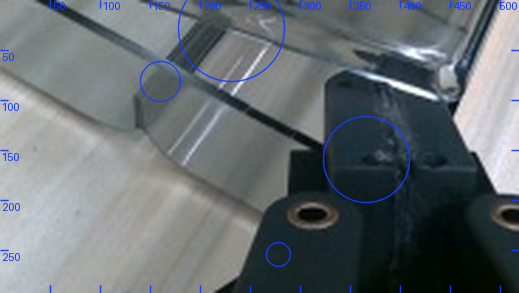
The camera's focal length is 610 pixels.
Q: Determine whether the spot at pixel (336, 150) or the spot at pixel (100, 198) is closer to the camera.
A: The spot at pixel (336, 150).
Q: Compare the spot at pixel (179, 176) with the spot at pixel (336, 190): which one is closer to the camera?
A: The spot at pixel (336, 190).
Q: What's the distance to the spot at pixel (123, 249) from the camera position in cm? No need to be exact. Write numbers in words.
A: Fifteen centimetres.
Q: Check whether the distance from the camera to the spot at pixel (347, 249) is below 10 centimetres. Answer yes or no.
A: Yes.
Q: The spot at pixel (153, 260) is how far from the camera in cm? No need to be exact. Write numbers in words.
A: Fifteen centimetres.
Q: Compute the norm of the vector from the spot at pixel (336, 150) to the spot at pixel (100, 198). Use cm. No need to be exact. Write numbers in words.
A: Nine centimetres.
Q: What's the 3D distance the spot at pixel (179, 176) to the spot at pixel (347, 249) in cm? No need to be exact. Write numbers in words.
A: Ten centimetres.
